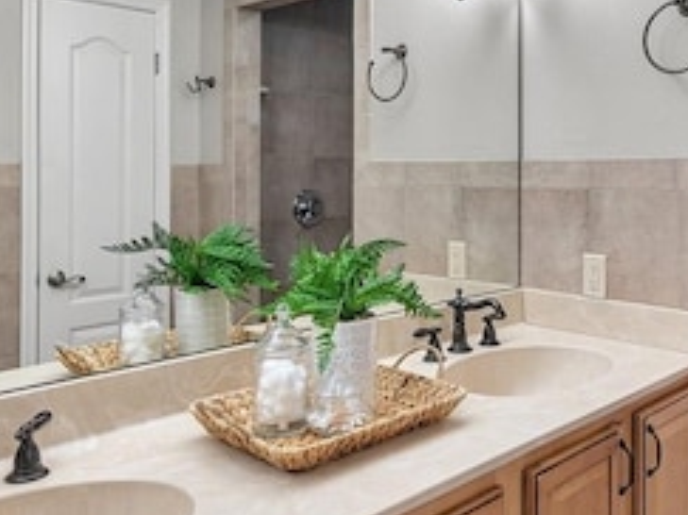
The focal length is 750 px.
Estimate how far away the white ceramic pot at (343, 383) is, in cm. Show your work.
Edge pixels: (343, 321), (340, 433)
Real size ≈ 19.7 cm
Size in the image = √((343 − 340)² + (433 − 321)²) = 112 px
Depth = focal length × real size ÷ size in the image = 750 × 19.7 ÷ 112 = 131.9 cm
